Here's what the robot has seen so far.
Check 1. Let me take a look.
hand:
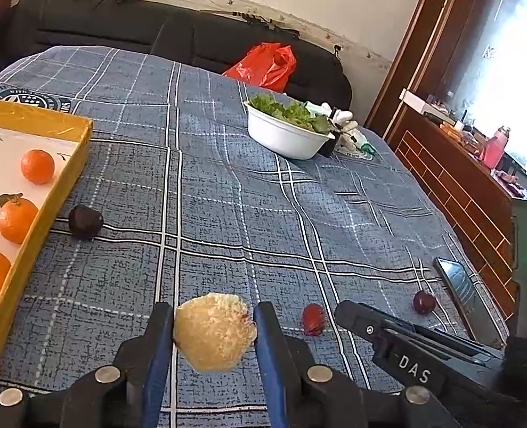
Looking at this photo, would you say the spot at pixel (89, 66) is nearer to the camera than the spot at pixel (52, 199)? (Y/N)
N
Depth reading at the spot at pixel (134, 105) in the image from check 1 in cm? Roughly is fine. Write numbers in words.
forty-seven centimetres
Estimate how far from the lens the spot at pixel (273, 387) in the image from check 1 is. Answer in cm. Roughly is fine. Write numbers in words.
eight centimetres
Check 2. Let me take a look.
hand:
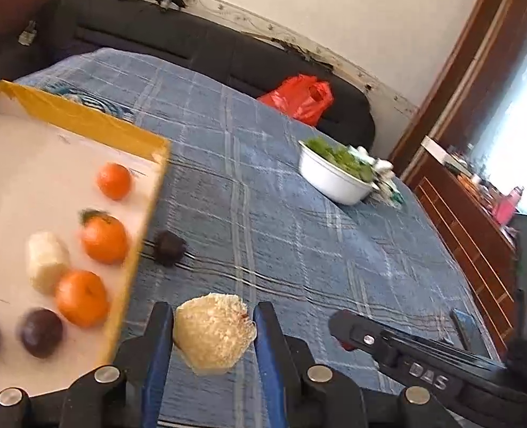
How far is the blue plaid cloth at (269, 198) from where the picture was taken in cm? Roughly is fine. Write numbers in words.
forty-three centimetres
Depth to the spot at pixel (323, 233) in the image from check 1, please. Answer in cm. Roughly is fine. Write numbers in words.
thirty-eight centimetres
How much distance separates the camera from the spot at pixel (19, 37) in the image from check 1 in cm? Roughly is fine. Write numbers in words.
one hundred ten centimetres
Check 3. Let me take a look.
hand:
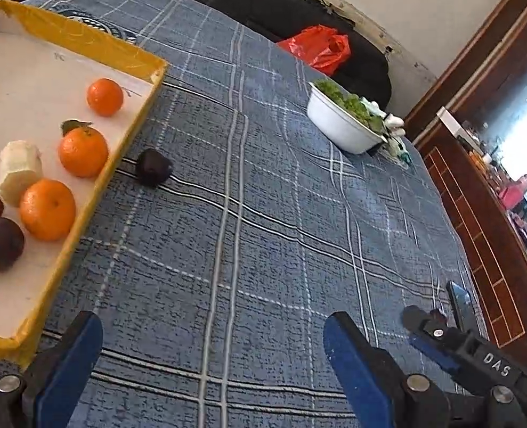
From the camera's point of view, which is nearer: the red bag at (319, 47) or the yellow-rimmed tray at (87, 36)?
the yellow-rimmed tray
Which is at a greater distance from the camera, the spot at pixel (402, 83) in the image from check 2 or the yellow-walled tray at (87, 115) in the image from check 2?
the spot at pixel (402, 83) in the image from check 2
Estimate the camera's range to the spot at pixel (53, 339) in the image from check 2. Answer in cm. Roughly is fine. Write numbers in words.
fifteen centimetres
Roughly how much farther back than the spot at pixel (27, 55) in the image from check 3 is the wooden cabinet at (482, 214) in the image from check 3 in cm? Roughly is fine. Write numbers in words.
seventy-nine centimetres
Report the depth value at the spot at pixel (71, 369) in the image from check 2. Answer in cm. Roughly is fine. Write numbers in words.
fifteen centimetres
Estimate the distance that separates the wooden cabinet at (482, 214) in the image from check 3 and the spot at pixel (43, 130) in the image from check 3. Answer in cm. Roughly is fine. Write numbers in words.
one hundred thirty centimetres
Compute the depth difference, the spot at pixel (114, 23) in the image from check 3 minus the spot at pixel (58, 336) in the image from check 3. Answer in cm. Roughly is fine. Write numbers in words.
twenty-six centimetres
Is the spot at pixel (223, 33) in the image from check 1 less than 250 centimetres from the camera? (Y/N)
Y
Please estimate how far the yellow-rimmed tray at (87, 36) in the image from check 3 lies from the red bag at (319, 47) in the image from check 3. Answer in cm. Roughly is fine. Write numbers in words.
one hundred one centimetres
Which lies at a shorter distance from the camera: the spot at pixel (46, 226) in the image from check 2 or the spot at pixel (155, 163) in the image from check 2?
the spot at pixel (46, 226) in the image from check 2
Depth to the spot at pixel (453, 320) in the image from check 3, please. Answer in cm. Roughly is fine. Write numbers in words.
thirty-nine centimetres
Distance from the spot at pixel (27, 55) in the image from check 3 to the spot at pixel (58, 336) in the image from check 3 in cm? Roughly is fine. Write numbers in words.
twenty-nine centimetres
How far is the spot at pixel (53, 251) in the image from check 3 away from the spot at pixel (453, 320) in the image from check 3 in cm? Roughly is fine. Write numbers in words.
forty-seven centimetres
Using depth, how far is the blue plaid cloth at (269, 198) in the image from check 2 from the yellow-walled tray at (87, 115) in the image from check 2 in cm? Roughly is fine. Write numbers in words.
twenty-five centimetres
